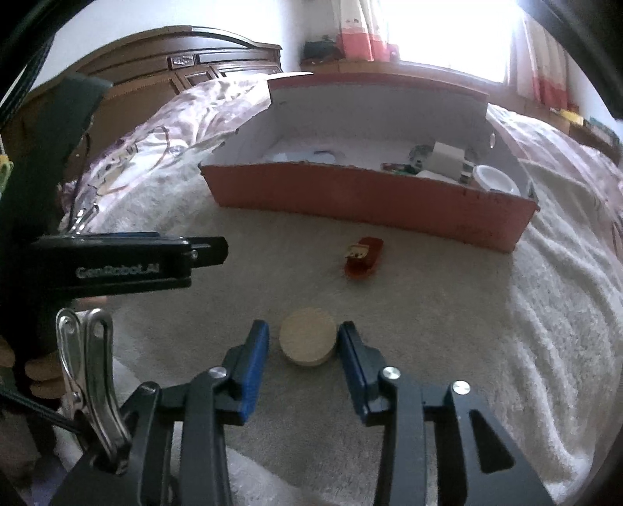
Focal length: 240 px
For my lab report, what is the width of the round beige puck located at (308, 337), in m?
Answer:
0.029 metres
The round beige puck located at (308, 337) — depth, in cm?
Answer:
11.4 centimetres
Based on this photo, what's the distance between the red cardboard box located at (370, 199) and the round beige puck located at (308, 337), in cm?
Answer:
9.9 centimetres
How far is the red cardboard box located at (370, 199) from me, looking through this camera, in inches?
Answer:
6.0 inches
